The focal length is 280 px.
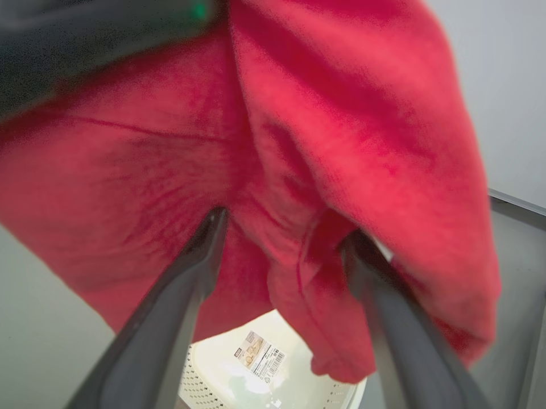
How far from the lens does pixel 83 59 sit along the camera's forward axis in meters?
0.068

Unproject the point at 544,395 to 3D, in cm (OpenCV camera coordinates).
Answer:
(30.7, 21.8, 28.2)

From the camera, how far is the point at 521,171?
21.82 inches

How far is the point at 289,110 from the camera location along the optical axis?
7.1 cm

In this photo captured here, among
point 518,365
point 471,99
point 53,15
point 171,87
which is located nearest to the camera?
point 53,15

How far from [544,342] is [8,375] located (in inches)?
35.12

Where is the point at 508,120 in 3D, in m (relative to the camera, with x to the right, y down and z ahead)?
(0.457, -0.165, 0.506)

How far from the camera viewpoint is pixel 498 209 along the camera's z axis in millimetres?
676

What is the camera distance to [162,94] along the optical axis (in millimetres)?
81

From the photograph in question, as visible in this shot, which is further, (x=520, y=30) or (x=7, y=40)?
(x=520, y=30)

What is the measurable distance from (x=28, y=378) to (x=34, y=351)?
4.6 centimetres

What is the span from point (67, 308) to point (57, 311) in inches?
0.91

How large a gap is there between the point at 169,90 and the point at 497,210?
0.845 meters

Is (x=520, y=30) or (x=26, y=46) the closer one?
(x=26, y=46)

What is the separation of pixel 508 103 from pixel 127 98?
0.652m

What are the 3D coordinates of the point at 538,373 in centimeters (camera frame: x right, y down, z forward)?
(32.4, 20.7, 30.8)

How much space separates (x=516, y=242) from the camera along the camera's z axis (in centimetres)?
60.9

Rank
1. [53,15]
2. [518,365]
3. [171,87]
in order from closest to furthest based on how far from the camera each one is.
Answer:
[53,15] → [171,87] → [518,365]

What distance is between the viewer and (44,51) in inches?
2.51

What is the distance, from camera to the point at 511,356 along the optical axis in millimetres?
401

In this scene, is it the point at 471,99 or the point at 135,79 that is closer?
the point at 135,79

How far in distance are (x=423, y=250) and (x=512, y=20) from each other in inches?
22.55

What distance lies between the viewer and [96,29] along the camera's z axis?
0.063 m
